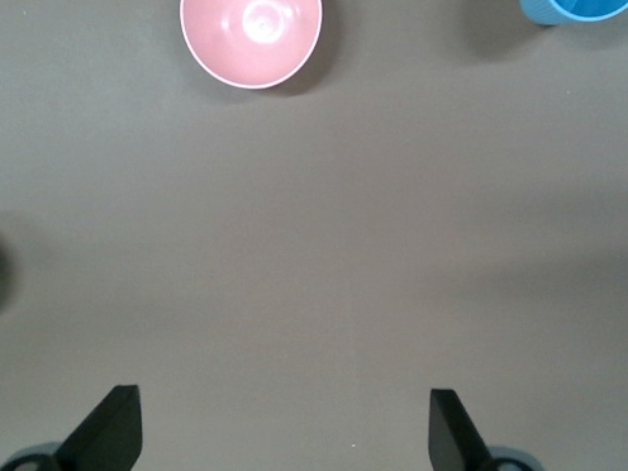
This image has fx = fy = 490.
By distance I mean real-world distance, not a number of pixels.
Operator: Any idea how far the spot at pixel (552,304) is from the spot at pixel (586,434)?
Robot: 170 mm
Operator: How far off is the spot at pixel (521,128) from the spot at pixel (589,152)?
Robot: 74 mm
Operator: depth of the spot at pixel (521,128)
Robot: 493 mm
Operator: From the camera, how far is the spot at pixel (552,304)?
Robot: 535 mm
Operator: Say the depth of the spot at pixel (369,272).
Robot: 551 mm
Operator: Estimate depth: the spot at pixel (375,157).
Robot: 518 mm
